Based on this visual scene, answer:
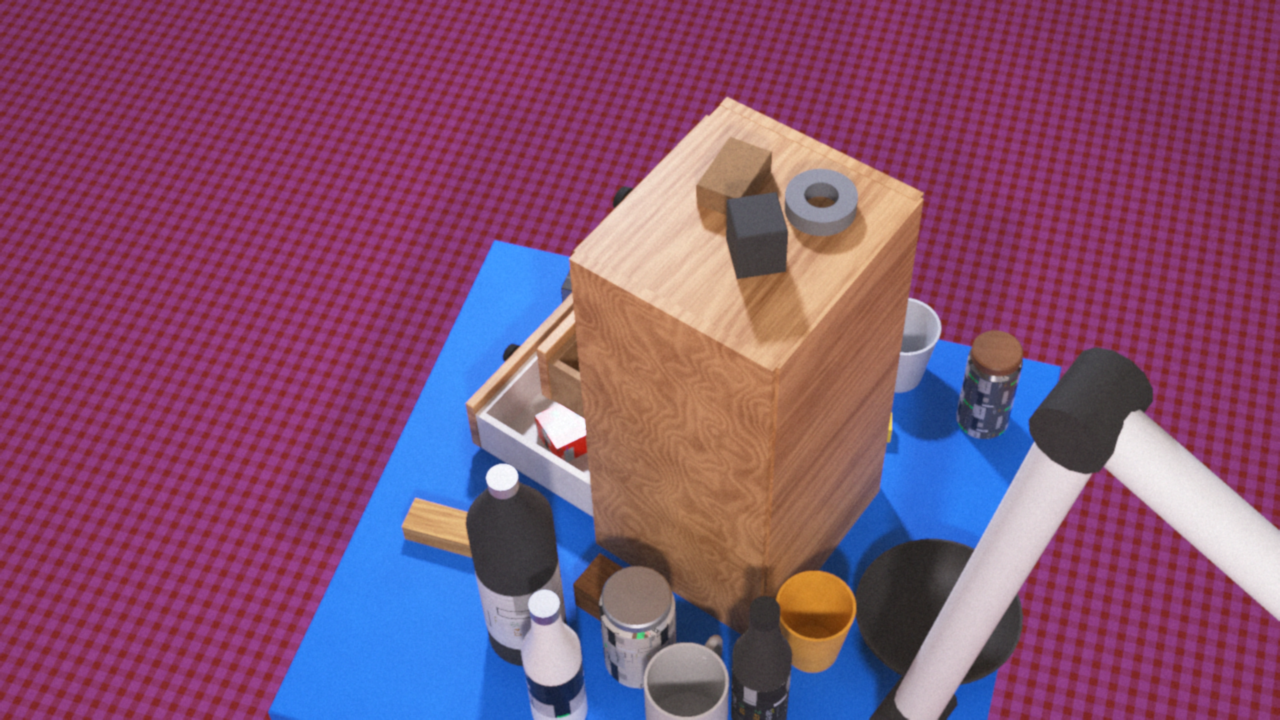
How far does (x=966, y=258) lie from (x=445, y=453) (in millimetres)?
1542

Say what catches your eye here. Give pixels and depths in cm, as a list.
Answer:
- block (756, 235): 151.4 cm
- box (733, 174): 159.9 cm

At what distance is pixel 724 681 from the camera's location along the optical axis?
176.8 cm

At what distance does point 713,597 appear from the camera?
74.12 inches

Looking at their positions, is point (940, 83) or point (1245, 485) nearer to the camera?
point (1245, 485)

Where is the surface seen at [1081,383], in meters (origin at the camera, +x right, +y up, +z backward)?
(0.294, -0.016, -1.146)

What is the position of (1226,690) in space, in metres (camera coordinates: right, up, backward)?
(0.935, -0.527, -2.747)

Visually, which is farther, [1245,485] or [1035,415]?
[1245,485]

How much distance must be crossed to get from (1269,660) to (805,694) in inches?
49.15

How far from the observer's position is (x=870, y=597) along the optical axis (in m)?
1.898

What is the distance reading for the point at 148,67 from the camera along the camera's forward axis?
3.692m

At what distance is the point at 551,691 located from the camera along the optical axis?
5.763 ft

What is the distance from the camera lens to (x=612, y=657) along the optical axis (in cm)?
183.0

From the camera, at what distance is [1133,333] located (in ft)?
10.445

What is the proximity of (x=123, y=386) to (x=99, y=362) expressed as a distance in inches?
3.12

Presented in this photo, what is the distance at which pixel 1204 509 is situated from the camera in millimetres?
1131

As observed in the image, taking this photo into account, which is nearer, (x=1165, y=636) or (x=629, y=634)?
(x=629, y=634)

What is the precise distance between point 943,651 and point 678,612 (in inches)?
19.57
